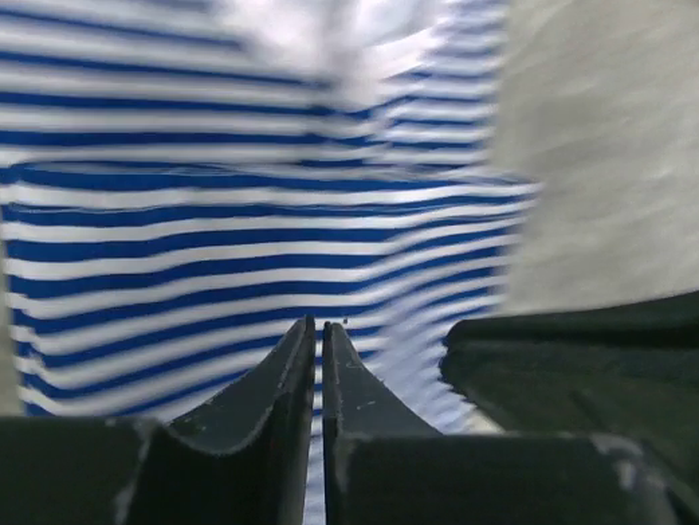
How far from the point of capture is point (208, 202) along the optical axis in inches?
6.53

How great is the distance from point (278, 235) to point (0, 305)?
0.284 ft

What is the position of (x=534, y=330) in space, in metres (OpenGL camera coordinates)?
(0.053, -0.019, -0.150)

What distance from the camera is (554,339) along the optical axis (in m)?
0.148

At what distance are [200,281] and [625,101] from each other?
0.310 meters

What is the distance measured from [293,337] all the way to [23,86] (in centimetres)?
9.8

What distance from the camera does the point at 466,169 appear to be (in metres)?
0.259

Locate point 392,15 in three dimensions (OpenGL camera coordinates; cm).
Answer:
(1.7, 9.8, -20.9)

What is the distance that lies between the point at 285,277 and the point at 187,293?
3.7cm

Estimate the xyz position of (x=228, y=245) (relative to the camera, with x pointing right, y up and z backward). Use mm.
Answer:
(-40, 6, -174)

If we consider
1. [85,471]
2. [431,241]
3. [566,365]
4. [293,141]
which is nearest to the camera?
[85,471]

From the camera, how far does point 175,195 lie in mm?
158

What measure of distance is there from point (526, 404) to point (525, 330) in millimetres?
22

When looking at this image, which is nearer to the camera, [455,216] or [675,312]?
[675,312]

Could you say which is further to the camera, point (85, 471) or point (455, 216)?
point (455, 216)

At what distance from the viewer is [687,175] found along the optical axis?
0.444 metres

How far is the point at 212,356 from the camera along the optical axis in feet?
0.591

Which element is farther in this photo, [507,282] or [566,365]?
[507,282]

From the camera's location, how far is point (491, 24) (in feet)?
0.808

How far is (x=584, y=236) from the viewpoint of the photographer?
354mm

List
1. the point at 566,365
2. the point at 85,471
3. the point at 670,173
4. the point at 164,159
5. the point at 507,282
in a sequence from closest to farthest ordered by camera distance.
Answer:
the point at 85,471 < the point at 566,365 < the point at 164,159 < the point at 507,282 < the point at 670,173

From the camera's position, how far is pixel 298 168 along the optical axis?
0.192 metres

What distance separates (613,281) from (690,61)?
0.173 m
